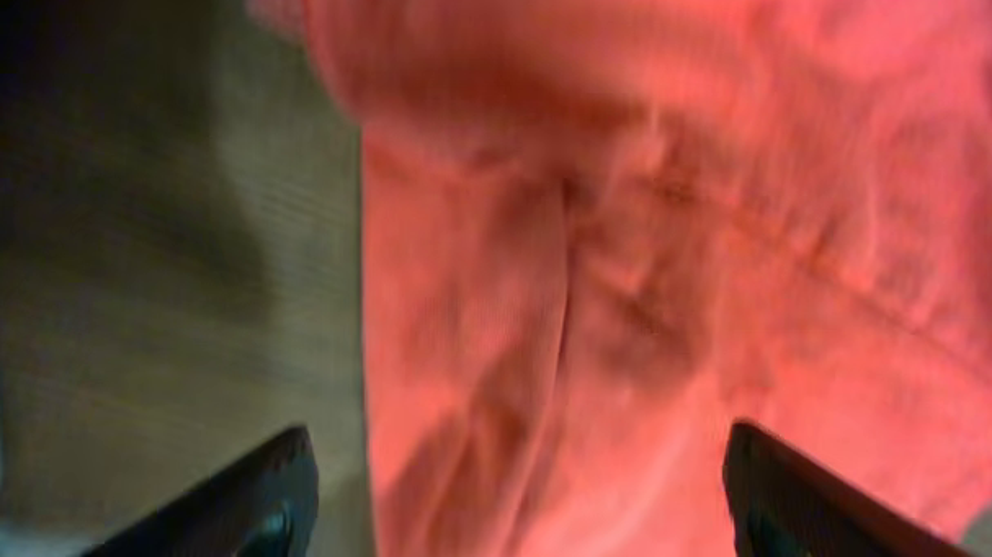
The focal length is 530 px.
Using the gripper's own axes, the move from the fingertips to the red cloth at (706, 162) is 4.4 centimetres to the right, 3.9 centimetres up and 5.2 centimetres forward.
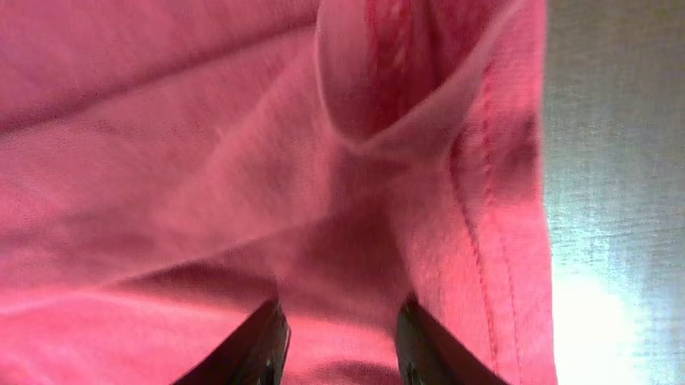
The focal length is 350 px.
Using the gripper's own axes, the move from the fingertips to the cloth at (264, 148) is 1.9 centimetres to the left, 4.4 centimetres up and 1.3 centimetres forward.
